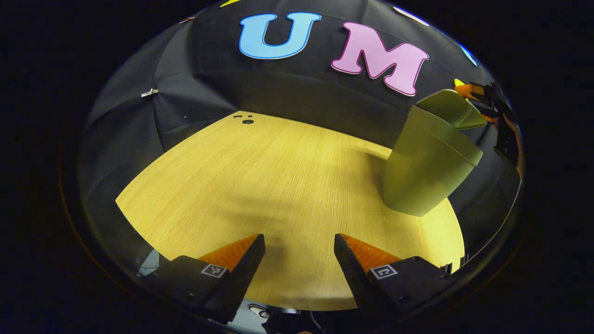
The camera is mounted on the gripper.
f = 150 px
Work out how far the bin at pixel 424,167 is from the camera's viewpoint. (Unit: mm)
Roughly 214 mm from the viewpoint.
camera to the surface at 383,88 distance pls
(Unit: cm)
I'd estimate 39.8 cm.
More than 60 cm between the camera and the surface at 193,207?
No
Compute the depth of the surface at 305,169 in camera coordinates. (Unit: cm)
41.2 cm or so.
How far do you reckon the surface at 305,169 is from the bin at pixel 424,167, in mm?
Looks like 302 mm.
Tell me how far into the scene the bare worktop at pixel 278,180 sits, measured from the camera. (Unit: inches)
Its depth is about 14.1 in.
